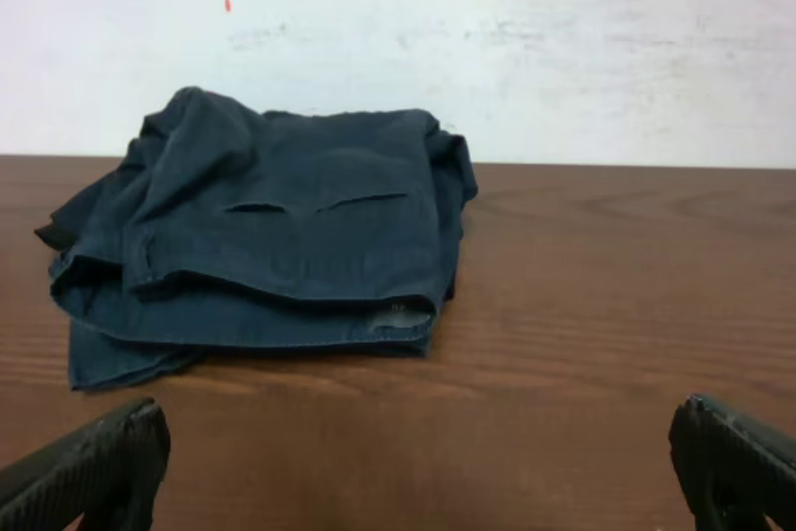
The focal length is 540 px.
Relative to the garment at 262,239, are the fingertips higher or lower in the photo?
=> lower
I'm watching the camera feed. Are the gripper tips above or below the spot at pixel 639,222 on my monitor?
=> below
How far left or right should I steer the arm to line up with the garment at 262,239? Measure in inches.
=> 3.6 in to the left
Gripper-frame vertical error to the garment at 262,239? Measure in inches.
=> 2.6 in down
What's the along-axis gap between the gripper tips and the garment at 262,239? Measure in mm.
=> 204 mm
